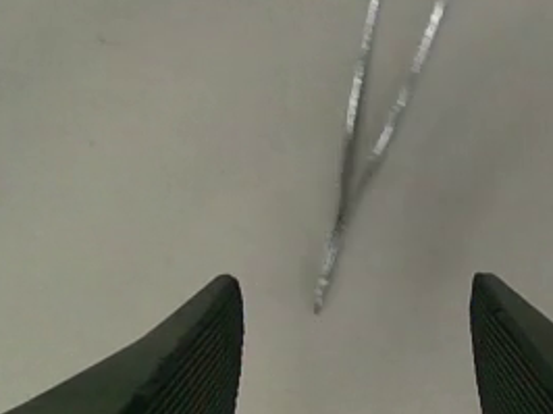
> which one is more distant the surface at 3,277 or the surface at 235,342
The surface at 3,277 is further away.
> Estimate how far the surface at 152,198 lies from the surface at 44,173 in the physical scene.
~0.029 metres
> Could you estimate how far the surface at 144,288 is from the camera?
The depth is 0.220 metres.
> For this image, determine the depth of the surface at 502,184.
0.203 metres or so.
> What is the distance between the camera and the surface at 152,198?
The surface at 152,198 sits about 0.214 metres away.
